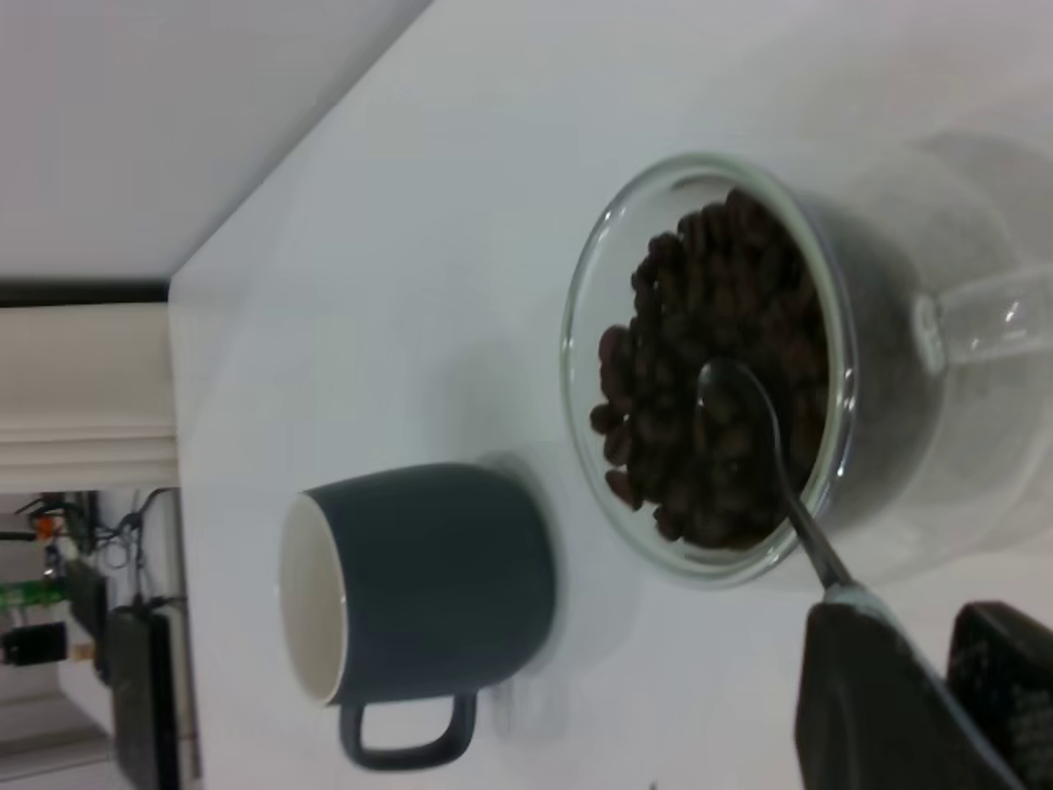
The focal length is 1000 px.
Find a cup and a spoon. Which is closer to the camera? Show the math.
Cup: at (418, 576), depth ≈ 35.9 cm
Spoon: at (721, 374), depth ≈ 21.2 cm
Depths: 21.2 < 35.9
Answer: spoon
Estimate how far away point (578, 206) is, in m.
0.372
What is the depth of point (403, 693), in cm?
37.4
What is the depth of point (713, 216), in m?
0.214
